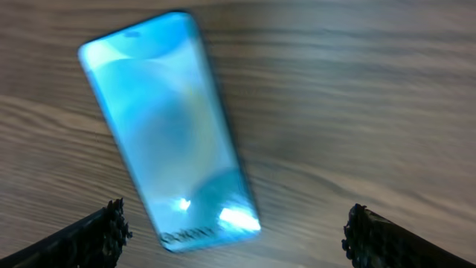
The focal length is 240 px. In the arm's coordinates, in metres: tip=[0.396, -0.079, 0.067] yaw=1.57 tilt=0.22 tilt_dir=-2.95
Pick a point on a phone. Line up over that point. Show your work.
Phone: pixel (144, 63)
Going straight down, the gripper lands at: (242, 158)
Offset right in the picture ≈ -0.060 m
Offset up in the picture ≈ 0.062 m
Picture right, in the arm's axes = (cos(yaw), sin(yaw)) = (cos(1.57), sin(1.57)) = (0.001, 1.000)
Picture up, in the arm's axes = (-sin(yaw), cos(yaw)) = (-1.000, 0.001)
Move = offset right × picture right + offset up × picture up = -0.060 × (0.001, 1.000) + 0.062 × (-1.000, 0.001) = (-0.062, -0.060) m
Target = tip + move = (0.396, -0.079) + (-0.062, -0.060) = (0.334, -0.139) m
Distance to move = √((-0.062)² + (-0.060)²) = 0.086 m
Lined up to begin with (within 0.02 m)? 0.086 ≥ 0.02, so no
